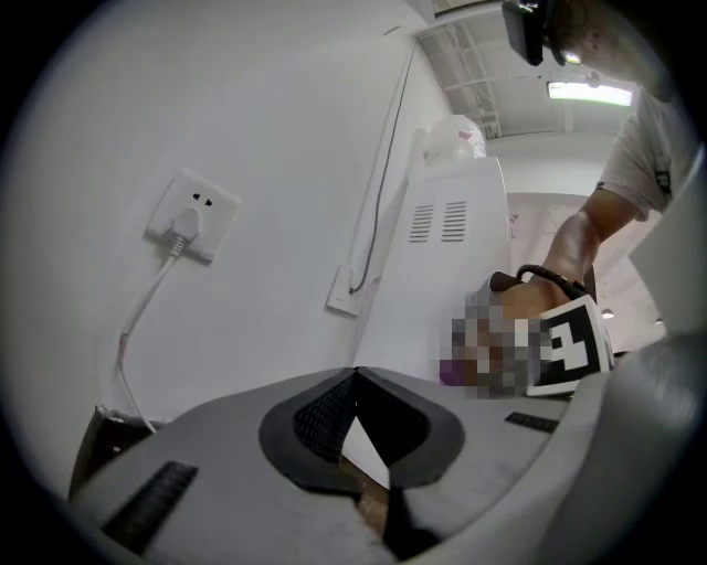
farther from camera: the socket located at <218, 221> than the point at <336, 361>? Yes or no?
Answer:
no
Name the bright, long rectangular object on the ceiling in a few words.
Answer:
A ceiling light
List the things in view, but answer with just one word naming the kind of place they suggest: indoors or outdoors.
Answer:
Indoors
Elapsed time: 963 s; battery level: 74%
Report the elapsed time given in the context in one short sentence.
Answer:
The elapsed time is 963 s.
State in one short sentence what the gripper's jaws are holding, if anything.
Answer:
The gripper's jaws do not appear to be holding anything.
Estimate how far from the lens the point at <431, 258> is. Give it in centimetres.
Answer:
34.1
